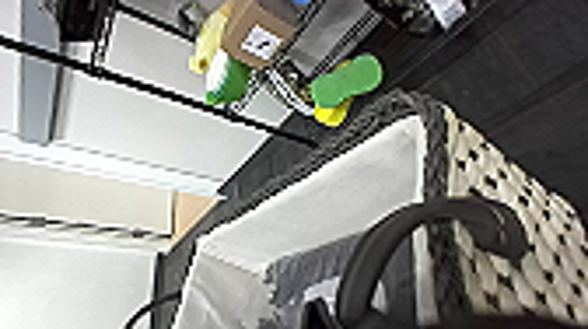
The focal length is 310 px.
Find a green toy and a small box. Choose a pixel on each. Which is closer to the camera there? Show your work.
Green toy: pixel (355, 78), depth ≈ 97.3 cm
Small box: pixel (260, 29), depth ≈ 74.6 cm
Compare the depths: 74.6 < 97.3
Answer: small box
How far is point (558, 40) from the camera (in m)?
0.798
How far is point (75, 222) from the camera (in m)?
2.646
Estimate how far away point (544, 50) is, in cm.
82.1
